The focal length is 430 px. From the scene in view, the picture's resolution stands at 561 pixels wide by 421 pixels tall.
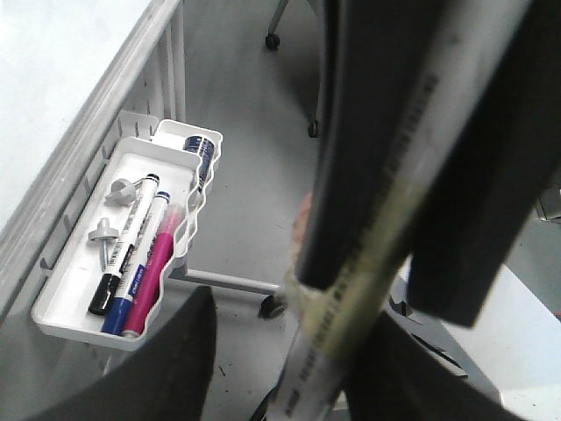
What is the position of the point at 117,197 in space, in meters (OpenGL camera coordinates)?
(-0.154, -0.004, -0.408)

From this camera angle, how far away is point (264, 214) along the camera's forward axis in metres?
1.316

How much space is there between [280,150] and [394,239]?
1.424 metres

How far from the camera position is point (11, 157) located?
219mm

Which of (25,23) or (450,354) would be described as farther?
(450,354)

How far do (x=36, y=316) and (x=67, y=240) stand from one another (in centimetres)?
7.0

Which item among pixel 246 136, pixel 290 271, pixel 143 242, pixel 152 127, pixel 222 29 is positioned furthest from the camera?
pixel 222 29

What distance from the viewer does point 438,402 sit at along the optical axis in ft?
0.217

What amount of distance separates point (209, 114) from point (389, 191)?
1.516 metres

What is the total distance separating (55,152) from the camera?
9.48 inches

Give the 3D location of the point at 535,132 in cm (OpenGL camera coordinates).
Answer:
(3.7, 0.9, -6.4)

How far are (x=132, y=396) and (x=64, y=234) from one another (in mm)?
336

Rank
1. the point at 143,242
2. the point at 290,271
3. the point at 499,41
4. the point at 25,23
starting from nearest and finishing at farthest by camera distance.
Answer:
the point at 499,41
the point at 290,271
the point at 25,23
the point at 143,242

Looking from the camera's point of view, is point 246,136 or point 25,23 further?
point 246,136

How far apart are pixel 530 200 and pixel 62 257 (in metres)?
0.369

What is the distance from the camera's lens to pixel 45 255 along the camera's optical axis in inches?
13.23

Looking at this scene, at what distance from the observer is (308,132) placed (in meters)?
1.568

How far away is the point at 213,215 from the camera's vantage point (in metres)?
1.281

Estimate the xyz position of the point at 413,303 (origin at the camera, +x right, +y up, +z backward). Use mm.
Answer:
(24, -20, -79)

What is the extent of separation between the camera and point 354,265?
0.083 meters

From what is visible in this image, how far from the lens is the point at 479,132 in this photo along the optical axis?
68 millimetres

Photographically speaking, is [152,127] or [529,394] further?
[152,127]
